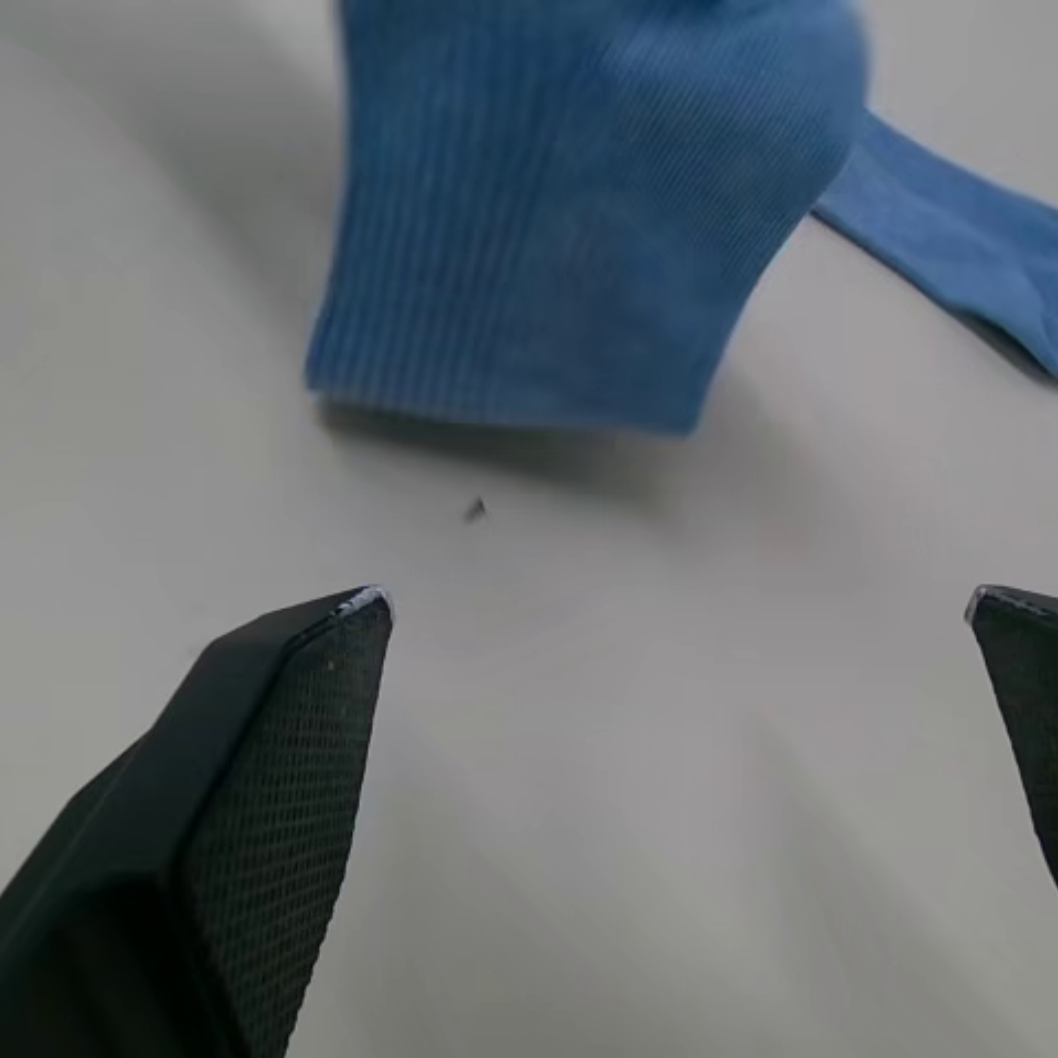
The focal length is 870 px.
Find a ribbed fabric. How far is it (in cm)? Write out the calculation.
Position in the image: (583, 175)
Opposite edges: (346, 197), (802, 219)
Apparent size = sqrt((802 - 346)**2 + (219 - 197)**2) = 457 px
Real size ~ 8.2 cm
Depth = focal length * real size / apparent size = 870 * 8.2 / 457 = 15.6 cm
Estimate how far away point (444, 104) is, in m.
0.14
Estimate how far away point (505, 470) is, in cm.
20.2
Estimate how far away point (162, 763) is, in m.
0.06
